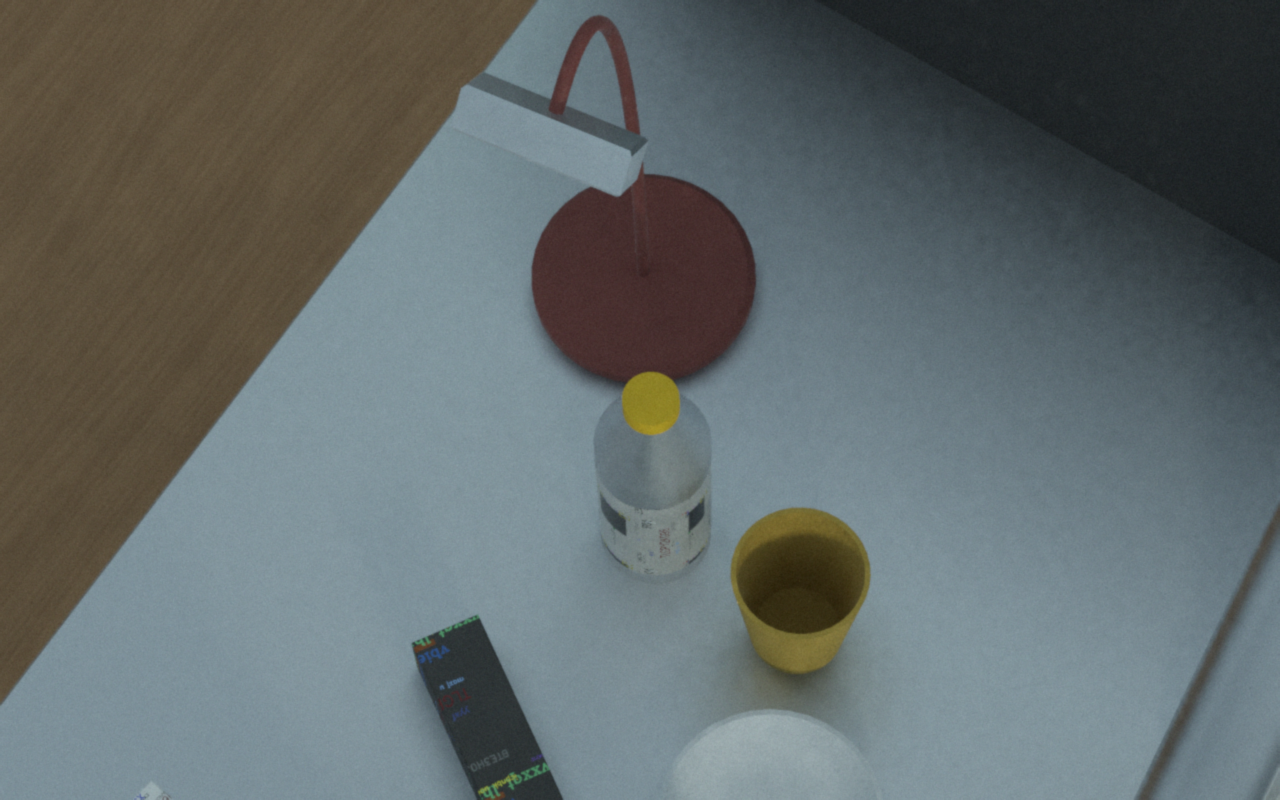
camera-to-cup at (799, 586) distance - 2.0 m
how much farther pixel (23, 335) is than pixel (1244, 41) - 0.9 m
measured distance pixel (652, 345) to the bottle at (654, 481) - 0.2 m
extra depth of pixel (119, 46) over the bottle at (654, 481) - 1.0 m
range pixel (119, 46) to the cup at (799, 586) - 1.1 m
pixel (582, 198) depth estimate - 2.1 m
